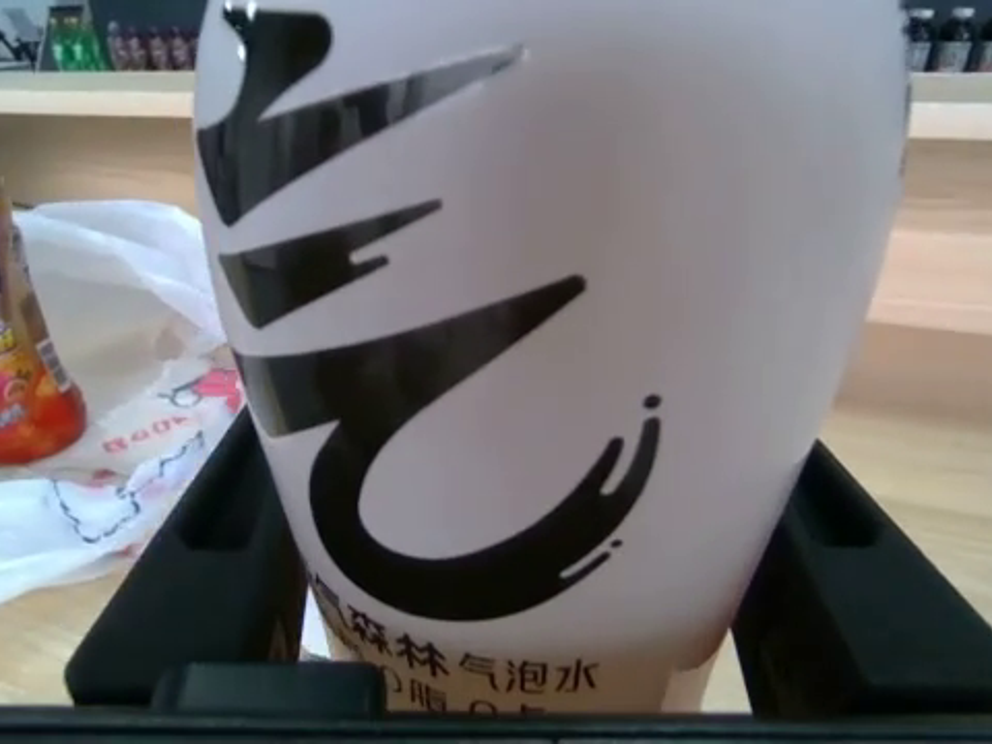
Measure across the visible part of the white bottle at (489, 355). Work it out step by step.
Physical size ≈ 6.0 cm
Edges: (238, 355), (846, 355)
Apparent size = 846 − 238 = 608 px
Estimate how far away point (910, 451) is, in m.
0.391
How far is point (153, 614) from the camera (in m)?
0.071
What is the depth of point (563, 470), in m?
0.063
